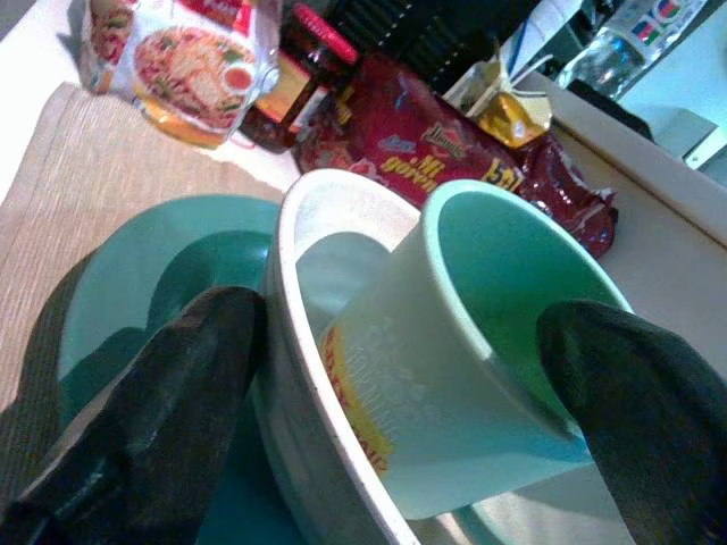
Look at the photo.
Which is closer to the camera if you compare the spot at pixel (x=268, y=73) and the spot at pixel (x=280, y=168)? Return JSON.
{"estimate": "spot at pixel (x=268, y=73)"}

Depth estimate for the spot at pixel (x=88, y=296), please. Answer in inches. Return JSON.
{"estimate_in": 4.7}

Which one is farther, camera-wise: the spot at pixel (x=191, y=333) or the spot at pixel (x=269, y=52)? Return JSON.
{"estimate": "spot at pixel (x=269, y=52)"}

Give me the range from the camera to the spot at pixel (x=448, y=521). Answer in inches. Return JSON.
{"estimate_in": 5.0}

Estimate depth: the spot at pixel (x=640, y=158). Answer in inches. Return JSON.
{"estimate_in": 20.7}

Let me check the distance from the spot at pixel (x=191, y=333) to the spot at pixel (x=268, y=73). Answer in inches. Return JSON.
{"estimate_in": 10.8}

